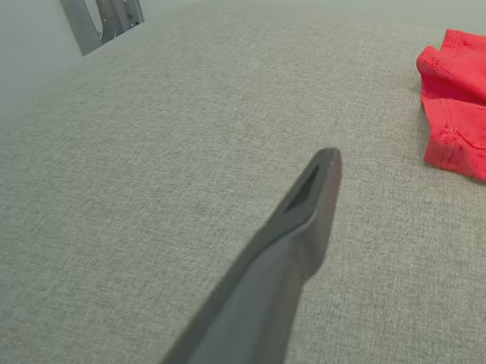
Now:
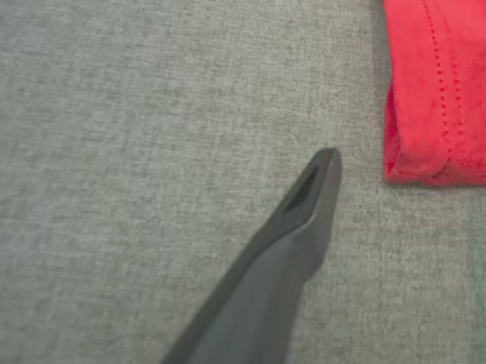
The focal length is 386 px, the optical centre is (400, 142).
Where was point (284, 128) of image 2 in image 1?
[478, 223]
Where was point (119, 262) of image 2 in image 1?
[419, 272]
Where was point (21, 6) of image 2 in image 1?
[355, 160]
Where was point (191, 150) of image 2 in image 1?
[440, 228]
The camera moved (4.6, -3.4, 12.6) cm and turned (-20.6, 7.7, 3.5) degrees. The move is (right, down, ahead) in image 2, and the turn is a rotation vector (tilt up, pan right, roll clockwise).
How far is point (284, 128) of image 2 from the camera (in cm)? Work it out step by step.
Same point in image 1: (478, 223)
Lens distortion: small
Corrected for the turn = (478, 223) rotated by (20.6, -7.7, -3.5) degrees = (425, 79)
Parallax in x = 425 − 284 = 141 px
Pixels from centre = 425 − 400 = 25 px
Depth = (focal length × move right − pixels from centre × move ahead) / parallax = (386 × 4.6 − 25 × 12.6) / 141 = (1775.6 − 315) / 141 = 1460.6 / 141 = 10.4 cm
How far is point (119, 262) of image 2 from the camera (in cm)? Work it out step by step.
Same point in image 1: (419, 272)
Lens distortion: too large to triangulate
Estimated depth ≈ 8.4 cm
